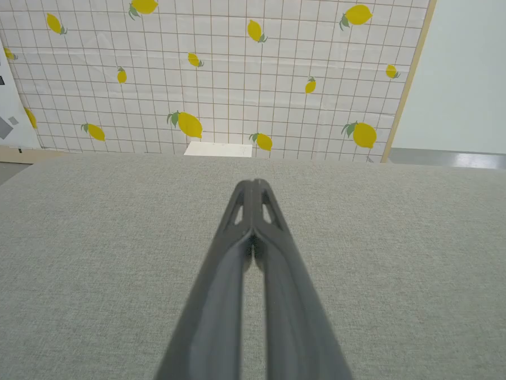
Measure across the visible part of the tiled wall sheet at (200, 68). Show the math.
Actual size ≈ 121.7 cm
Edge pixels: (11, 62), (407, 76)
Size in the image = √((407 - 11)² + (76 - 62)²) = 396 px
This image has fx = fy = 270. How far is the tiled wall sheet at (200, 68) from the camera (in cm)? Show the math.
Distance from the camera = focal length × actual size / size in the image = 270 × 121.7 / 396 = 83.0 cm
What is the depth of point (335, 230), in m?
0.284
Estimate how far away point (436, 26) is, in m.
0.889
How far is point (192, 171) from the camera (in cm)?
38.5
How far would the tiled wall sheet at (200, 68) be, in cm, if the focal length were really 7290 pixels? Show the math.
Distance from the camera = focal length × actual size / size in the image = 7290 × 121.7 / 396 = 2240.4 cm
